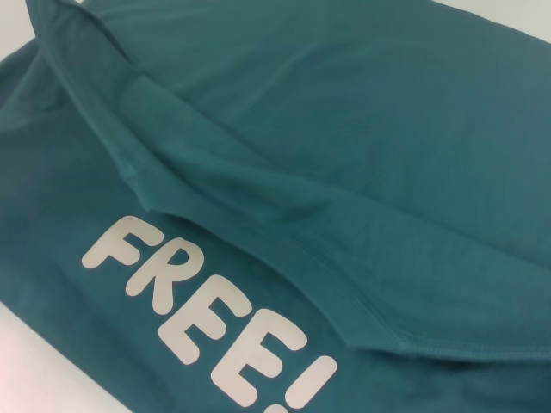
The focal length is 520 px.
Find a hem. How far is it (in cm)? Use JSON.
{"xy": [259, 233], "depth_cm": 34.4}
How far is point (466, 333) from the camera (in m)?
0.300
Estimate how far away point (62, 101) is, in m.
0.418
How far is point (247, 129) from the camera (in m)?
0.397
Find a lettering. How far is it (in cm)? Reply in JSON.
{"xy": [199, 319], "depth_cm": 31.4}
